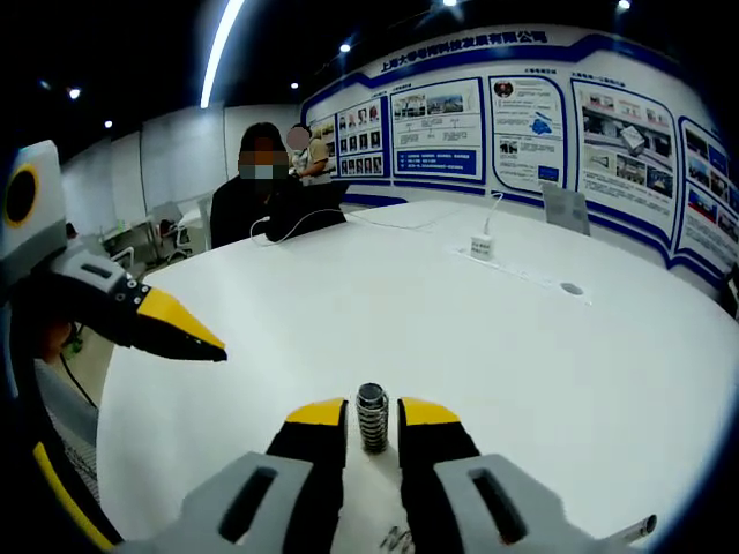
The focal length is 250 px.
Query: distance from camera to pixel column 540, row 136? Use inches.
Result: approx. 51.6 in
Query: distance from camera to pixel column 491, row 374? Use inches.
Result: approx. 6.8 in
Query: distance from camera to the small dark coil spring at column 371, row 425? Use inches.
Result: approx. 4.2 in
